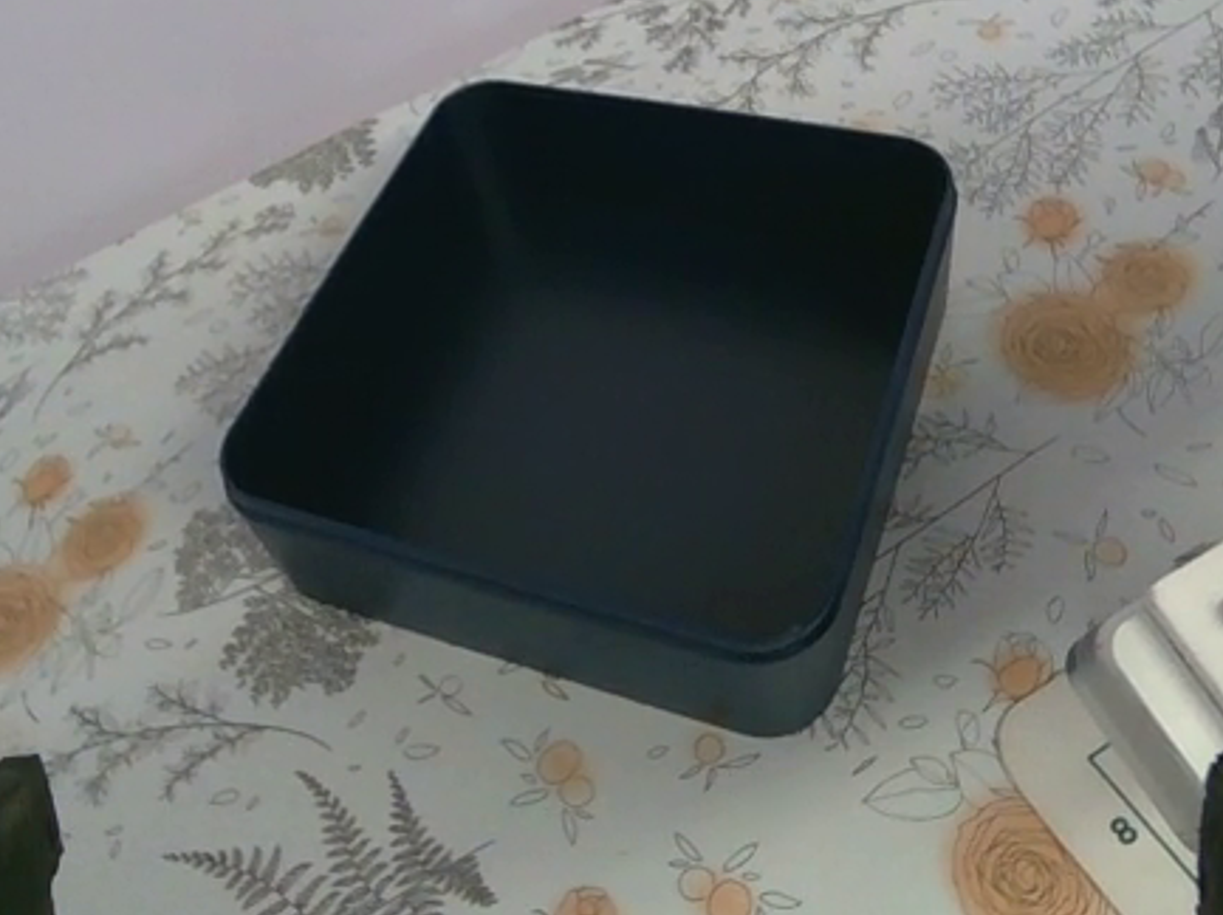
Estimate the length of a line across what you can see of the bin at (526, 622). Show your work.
Actual size ≈ 18.7 cm
Edges: (313, 295), (901, 457)
Size in pixels = sqrt((901 - 313)^2 + (457 - 295)^2) = 610 px
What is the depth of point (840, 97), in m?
0.492
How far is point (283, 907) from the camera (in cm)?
33.4
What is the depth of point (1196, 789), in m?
0.184
